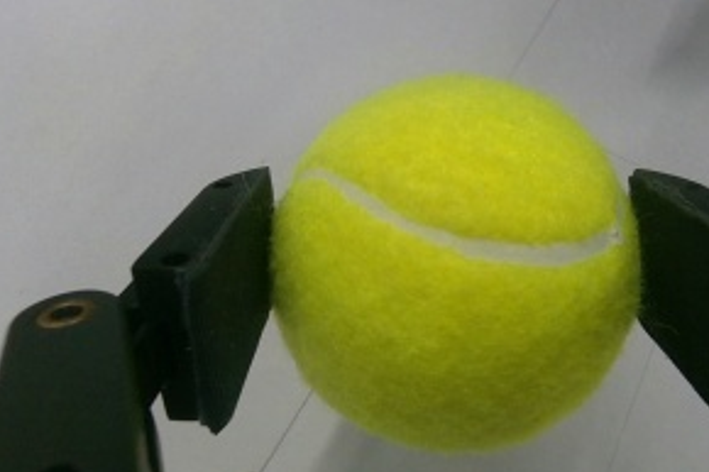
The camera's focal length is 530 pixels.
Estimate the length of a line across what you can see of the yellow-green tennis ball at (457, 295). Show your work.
Actual size ≈ 5.8 cm
Opposite edges: (457, 77), (457, 451)
Apparent size = 451 - 77 = 374 px
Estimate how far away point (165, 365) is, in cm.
7.6
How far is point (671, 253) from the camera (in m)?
0.088
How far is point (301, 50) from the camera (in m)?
0.226
